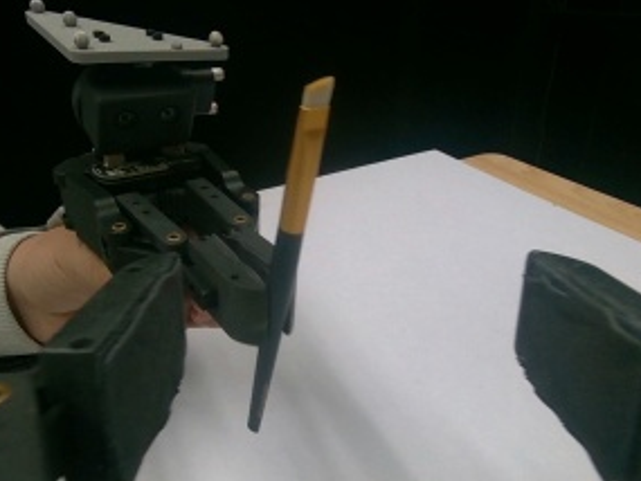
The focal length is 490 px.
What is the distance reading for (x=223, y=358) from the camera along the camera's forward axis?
0.327m

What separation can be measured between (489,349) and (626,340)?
0.275 metres

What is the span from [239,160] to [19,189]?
17.78 inches

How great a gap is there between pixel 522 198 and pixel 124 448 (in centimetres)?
51.5

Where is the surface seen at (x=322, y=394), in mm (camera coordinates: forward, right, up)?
(296, 1, -94)

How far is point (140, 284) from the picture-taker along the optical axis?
8.3cm

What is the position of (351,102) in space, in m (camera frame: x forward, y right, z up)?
(1.228, 0.078, 0.345)

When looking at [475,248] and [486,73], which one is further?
[486,73]

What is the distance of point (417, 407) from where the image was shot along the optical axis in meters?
0.284

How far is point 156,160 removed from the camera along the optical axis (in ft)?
0.732

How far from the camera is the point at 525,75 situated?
4.605ft

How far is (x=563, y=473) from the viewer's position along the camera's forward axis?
0.243 meters

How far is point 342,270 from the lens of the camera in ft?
1.366

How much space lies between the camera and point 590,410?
0.074 meters

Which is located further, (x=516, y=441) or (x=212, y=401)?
(x=212, y=401)

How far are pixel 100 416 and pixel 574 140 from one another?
160.9cm

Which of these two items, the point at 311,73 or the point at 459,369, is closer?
the point at 459,369

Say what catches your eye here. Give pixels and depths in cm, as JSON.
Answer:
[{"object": "brush", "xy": [289, 239], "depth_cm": 12.8}]
